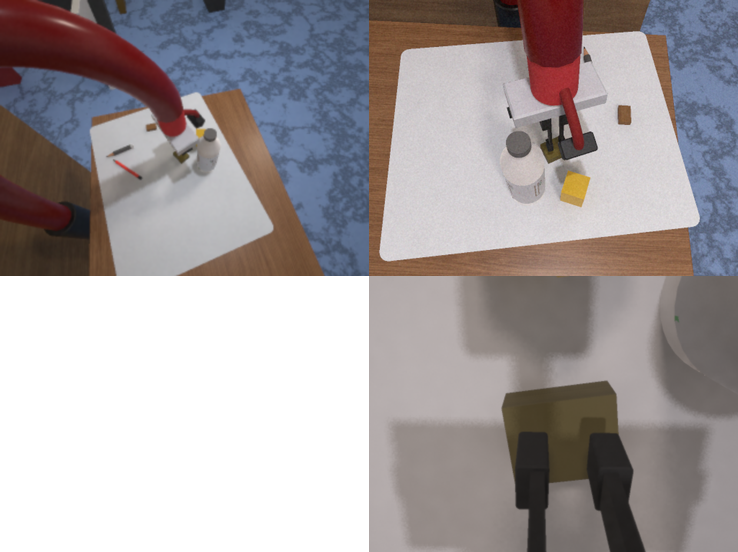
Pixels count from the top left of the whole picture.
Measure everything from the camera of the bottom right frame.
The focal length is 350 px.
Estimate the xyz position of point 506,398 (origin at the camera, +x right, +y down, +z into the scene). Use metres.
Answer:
(-0.018, -0.006, 0.135)

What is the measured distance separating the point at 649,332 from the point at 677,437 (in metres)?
0.047

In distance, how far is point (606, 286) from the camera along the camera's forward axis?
0.422 ft

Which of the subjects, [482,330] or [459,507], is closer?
[482,330]

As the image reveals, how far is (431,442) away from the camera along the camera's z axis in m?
0.148

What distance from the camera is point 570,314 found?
0.431 feet

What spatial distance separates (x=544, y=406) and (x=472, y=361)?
0.117 ft

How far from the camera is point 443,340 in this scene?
0.436 ft

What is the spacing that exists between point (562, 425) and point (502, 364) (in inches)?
1.37

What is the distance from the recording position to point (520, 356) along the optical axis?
0.136 m

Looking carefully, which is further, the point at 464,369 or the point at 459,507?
the point at 459,507

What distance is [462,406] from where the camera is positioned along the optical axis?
0.143 m

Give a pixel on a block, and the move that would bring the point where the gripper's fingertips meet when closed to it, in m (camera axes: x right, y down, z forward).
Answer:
[562, 423], offset (-0.001, -0.009, 0.016)

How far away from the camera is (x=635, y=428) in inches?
5.89

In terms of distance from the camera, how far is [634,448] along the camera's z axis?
0.153 m

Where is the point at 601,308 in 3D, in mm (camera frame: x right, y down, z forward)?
(18, -39, 131)

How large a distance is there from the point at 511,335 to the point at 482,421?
3.8 cm
